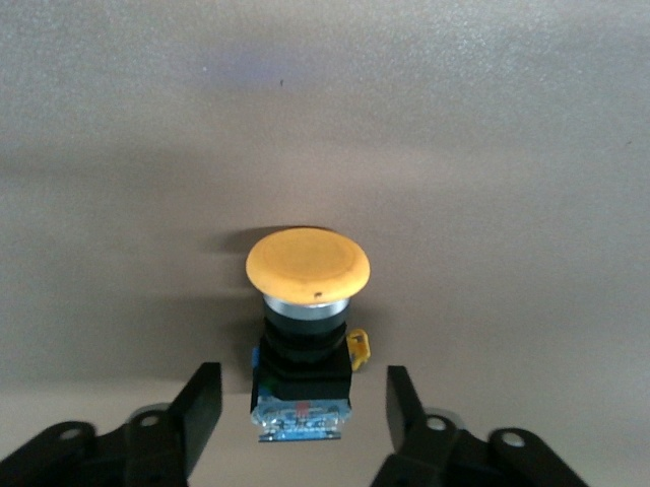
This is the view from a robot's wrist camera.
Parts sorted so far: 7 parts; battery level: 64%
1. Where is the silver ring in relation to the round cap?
The silver ring is just under the round cap.
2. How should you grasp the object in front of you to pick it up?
Close your jaws gently around its sides
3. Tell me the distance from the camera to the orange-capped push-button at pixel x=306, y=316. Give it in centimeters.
~12.2 cm
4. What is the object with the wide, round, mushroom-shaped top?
A push-button
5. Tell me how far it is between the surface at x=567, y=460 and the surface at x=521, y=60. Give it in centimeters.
~22.4 cm
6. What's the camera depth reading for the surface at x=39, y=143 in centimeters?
~11.8 cm
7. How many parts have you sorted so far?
7 parts
